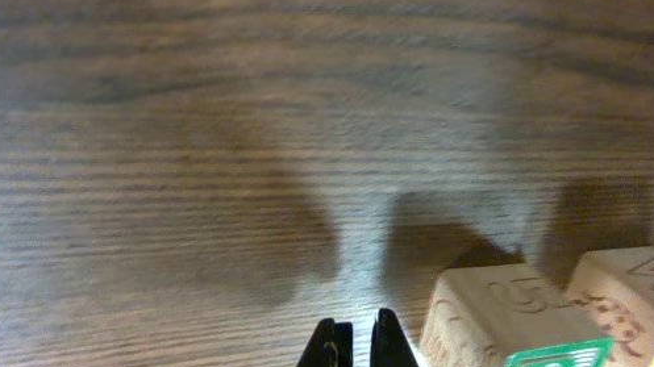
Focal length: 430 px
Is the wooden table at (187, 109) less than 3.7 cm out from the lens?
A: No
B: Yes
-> A: No
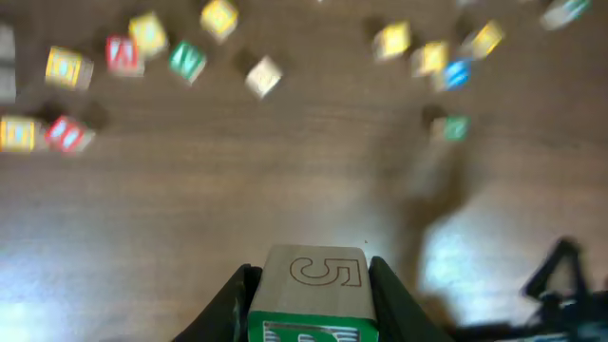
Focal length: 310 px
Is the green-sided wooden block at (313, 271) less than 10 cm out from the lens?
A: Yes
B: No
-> A: Yes
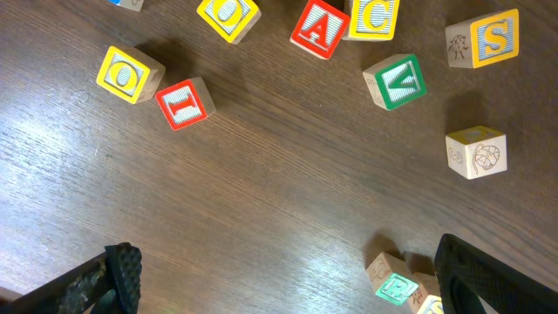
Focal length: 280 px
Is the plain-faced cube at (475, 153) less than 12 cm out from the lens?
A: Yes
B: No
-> B: No
